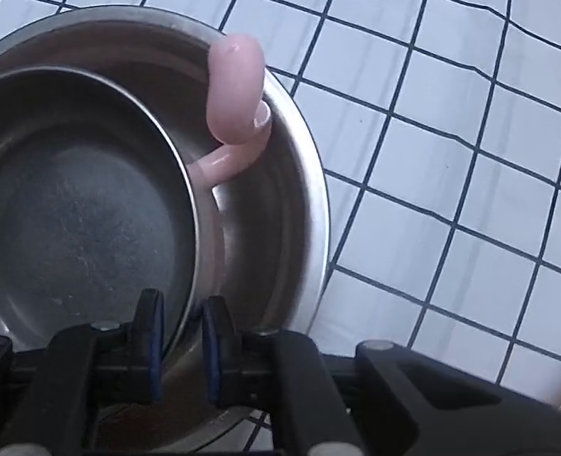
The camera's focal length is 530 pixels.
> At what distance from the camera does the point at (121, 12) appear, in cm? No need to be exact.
That's 17 centimeters.
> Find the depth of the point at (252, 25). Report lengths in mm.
The depth is 248 millimeters.
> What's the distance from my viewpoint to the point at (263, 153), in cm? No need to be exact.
18 centimeters.
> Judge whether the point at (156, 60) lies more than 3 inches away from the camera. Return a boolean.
true
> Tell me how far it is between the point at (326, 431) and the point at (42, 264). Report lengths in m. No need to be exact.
Estimated: 0.13 meters.
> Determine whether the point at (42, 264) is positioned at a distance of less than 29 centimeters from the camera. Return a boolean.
true
